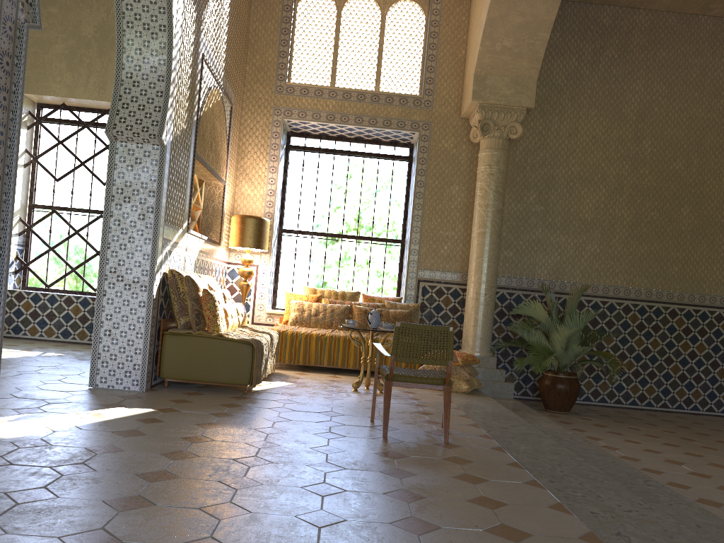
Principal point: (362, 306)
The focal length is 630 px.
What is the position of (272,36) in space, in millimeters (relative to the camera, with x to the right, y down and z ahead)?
(-1833, -5535, 12831)

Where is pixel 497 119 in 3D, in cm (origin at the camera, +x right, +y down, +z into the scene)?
(259, -359, 1199)

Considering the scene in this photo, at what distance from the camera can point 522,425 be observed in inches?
314

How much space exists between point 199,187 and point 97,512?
26.4ft

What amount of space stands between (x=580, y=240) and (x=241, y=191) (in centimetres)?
711

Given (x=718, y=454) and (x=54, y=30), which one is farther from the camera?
(x=54, y=30)

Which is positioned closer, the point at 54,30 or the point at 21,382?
the point at 21,382

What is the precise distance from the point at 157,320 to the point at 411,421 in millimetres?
3560

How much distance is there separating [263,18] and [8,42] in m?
9.54

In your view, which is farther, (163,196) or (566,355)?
(566,355)

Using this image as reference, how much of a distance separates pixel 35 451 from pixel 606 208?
1166 centimetres

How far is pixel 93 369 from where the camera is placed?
25.7 feet

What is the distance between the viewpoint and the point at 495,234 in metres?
12.1

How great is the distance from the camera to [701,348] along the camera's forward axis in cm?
1317

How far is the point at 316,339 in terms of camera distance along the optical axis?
11587mm

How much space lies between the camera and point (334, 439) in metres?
6.19

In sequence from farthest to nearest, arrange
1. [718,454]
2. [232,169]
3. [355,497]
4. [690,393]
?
[690,393] > [232,169] > [718,454] > [355,497]

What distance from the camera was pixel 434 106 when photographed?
509 inches

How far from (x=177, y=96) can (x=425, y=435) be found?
17.7 ft

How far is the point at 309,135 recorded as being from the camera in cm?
1382

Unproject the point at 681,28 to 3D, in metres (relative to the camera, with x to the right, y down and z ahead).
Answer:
(6.69, -5.81, 13.08)

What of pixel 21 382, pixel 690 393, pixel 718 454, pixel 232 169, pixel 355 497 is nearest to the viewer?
pixel 355 497

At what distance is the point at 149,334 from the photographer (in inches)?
308
